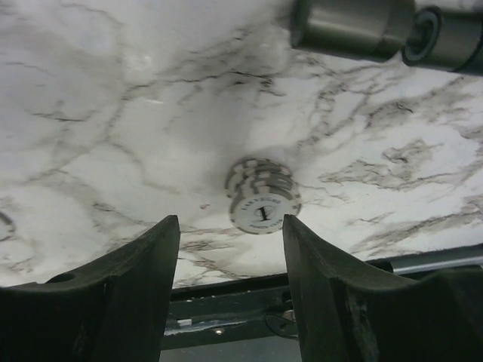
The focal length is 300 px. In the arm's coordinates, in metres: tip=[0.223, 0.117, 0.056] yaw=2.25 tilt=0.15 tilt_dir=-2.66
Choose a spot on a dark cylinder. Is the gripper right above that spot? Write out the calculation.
Dark cylinder: pixel (361, 29)
Spot straight below the gripper: (231, 170)
Offset right in the image ≈ 0.050 m
Offset up in the image ≈ 0.084 m
Image right, in the arm's axes = (cos(yaw), sin(yaw)) = (cos(2.25), sin(2.25)) = (-0.628, 0.778)
Image up, in the arm's axes = (-sin(yaw), cos(yaw)) = (-0.778, -0.628)
Move = offset right × image right + offset up × image up = 0.050 × (-0.628, 0.778) + 0.084 × (-0.778, -0.628) = (-0.097, -0.014) m
Goal = tip + move = (0.223, 0.117) + (-0.097, -0.014) = (0.126, 0.103) m
Distance to move = √((-0.097)² + (-0.014)²) = 0.098 m
Lined up (within 0.02 m)? 0.098 ≥ 0.02, so no
